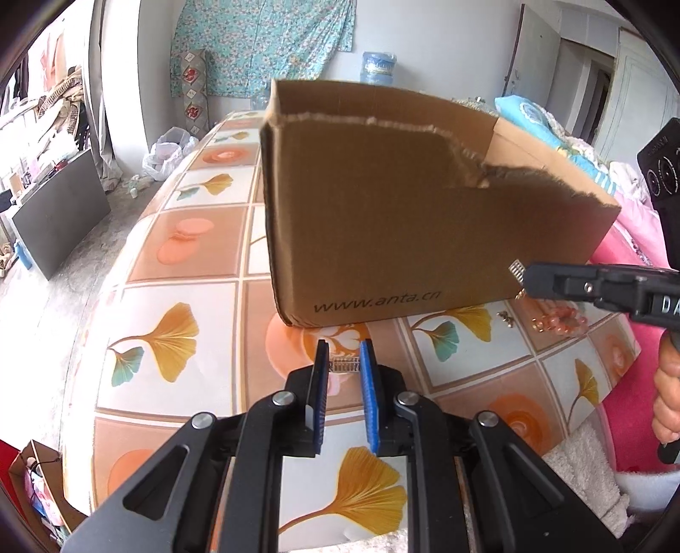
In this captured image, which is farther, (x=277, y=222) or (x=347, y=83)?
(x=347, y=83)

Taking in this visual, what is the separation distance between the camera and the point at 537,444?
0.107 m

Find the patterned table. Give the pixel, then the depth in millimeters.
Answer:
(170, 255), 175 millimeters

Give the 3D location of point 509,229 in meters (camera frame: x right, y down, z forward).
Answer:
(0.089, -0.030, 0.115)

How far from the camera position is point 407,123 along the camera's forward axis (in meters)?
0.262

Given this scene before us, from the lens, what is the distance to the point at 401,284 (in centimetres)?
13.4

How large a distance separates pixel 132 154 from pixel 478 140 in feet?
5.922

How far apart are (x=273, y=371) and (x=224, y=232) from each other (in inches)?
5.03

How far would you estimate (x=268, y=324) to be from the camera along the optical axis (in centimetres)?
14.9

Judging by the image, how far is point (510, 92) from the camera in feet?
5.211

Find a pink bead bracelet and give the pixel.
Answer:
[559,321]

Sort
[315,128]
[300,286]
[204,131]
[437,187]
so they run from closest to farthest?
[315,128], [437,187], [300,286], [204,131]

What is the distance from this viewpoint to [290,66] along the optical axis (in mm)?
1401

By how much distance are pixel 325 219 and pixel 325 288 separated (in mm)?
40

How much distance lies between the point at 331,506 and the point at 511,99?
1.085 meters

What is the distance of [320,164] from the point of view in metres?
0.076

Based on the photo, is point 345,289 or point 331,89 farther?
point 331,89

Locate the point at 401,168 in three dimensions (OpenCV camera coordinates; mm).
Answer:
(21, -40, 81)

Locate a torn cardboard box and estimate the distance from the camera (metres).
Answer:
(425, 204), 0.095 metres

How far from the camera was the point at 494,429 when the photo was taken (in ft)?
0.200
